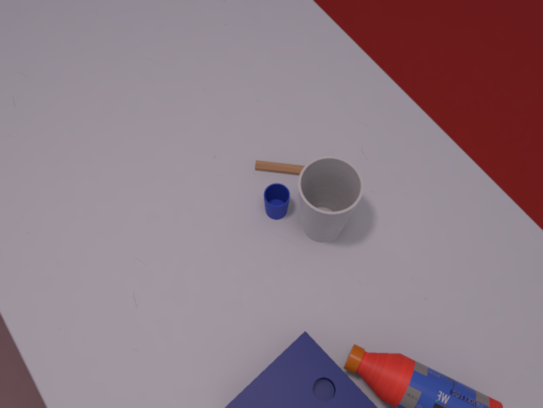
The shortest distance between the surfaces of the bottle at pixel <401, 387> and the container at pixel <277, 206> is 19 cm.
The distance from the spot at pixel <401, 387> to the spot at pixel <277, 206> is 25 cm.
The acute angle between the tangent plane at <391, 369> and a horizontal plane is 25 degrees.
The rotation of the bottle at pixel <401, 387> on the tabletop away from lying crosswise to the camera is 26 degrees.
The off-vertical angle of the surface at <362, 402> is 90 degrees.
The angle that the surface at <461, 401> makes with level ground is 9 degrees.
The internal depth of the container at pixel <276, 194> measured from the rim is 4 cm.
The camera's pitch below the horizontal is 64 degrees.
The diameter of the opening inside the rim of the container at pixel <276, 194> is 3 cm.
